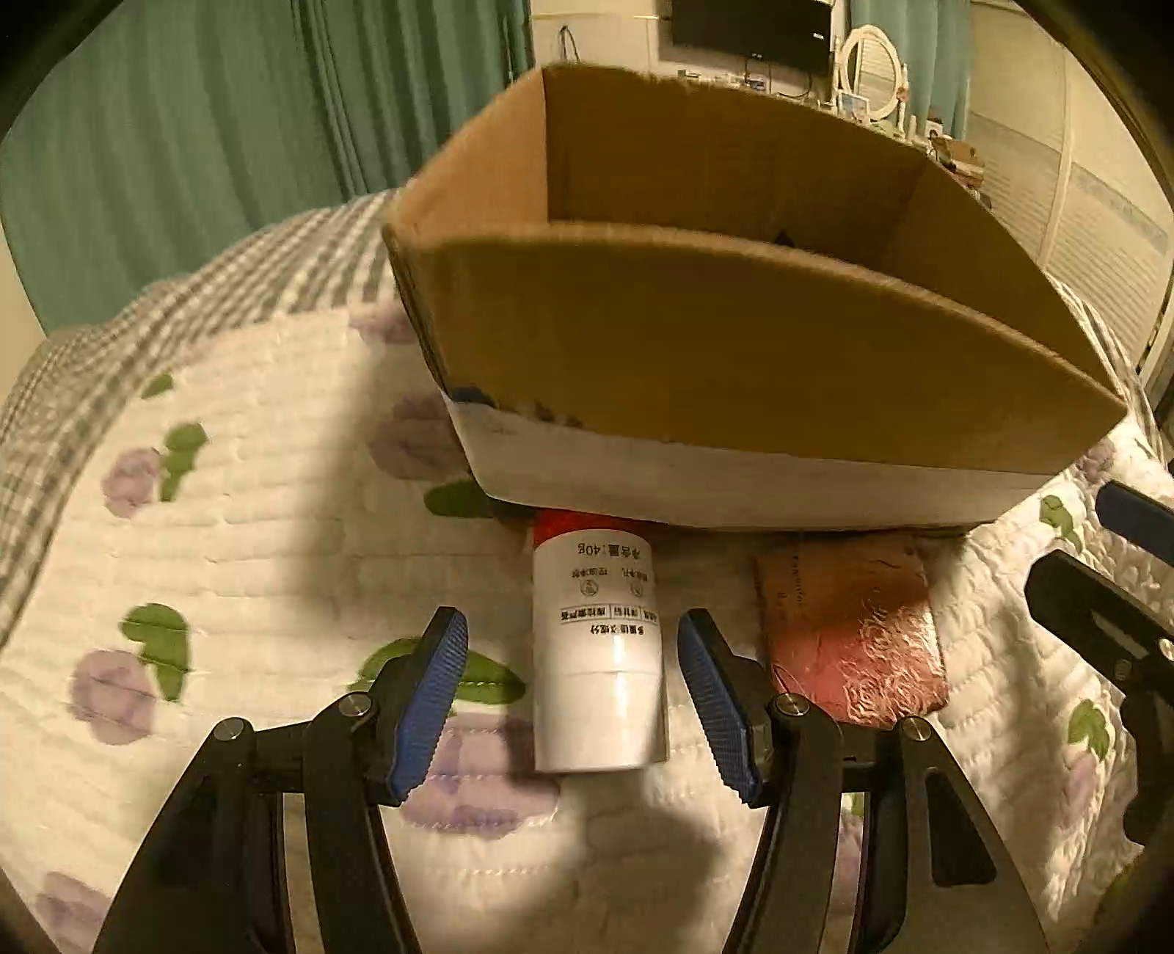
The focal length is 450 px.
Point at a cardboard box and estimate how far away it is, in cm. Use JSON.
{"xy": [734, 368], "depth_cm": 6.9}
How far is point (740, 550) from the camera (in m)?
0.15
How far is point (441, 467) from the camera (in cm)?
15.6
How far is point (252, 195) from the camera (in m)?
0.87
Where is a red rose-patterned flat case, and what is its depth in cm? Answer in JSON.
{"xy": [852, 632], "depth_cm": 12.2}
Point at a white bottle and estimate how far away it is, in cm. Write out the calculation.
Location: (596, 654)
Opposite edges: (533, 642), (662, 640)
Size in the image = sqrt((662 - 533)^2 + (642 - 640)^2) = 129 px
True size: about 3.2 cm
Depth = focal length * true size / size in the image = 450 * 3.2 / 129 = 11.2 cm
